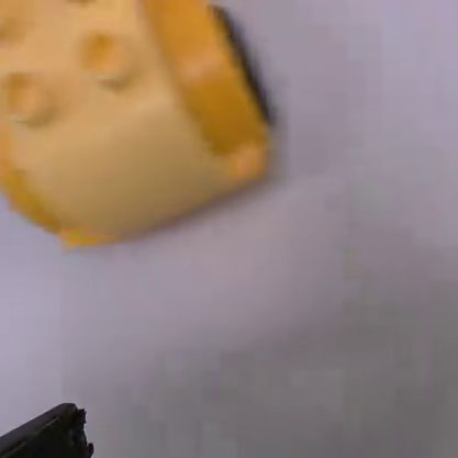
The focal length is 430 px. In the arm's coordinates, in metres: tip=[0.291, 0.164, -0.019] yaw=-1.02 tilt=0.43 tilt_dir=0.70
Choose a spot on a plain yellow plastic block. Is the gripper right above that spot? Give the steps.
Plain yellow plastic block: pixel (118, 118)
Spot straight below the gripper: (300, 396)
Gap right in the image ≈ -0.029 m
Gap up in the image ≈ 0.062 m
Image right, in the arm's axes = (cos(yaw), sin(yaw)) = (cos(-1.02), sin(-1.02)) = (0.523, -0.852)
Image up, in the arm's axes = (-sin(yaw), cos(yaw)) = (0.852, 0.523)
Move = gap right · image right + gap up · image up = -0.029 · (0.523, -0.852) + 0.062 · (0.852, 0.523) = (0.038, 0.057) m
Goal = tip + move = (0.291, 0.164) + (0.038, 0.057) = (0.329, 0.221) m
Length of the move = √(0.038² + 0.057²) = 0.069 m
Lined up (within 0.02 m)? 0.069 ≥ 0.02, so no
